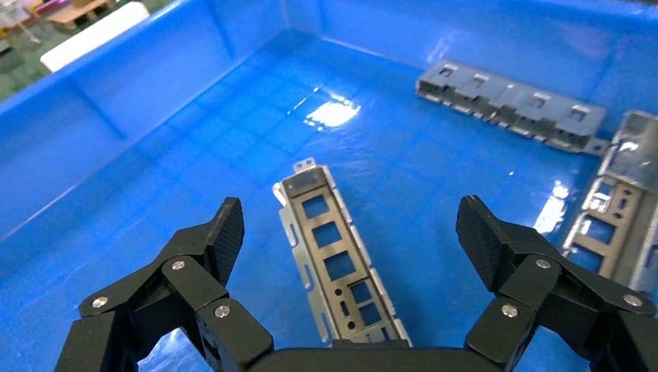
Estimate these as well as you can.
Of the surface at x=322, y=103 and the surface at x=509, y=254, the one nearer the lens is the surface at x=509, y=254.
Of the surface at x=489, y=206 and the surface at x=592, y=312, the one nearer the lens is the surface at x=592, y=312.
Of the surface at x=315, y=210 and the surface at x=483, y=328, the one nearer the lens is the surface at x=483, y=328.
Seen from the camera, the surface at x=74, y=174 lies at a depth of 24.6 centimeters.
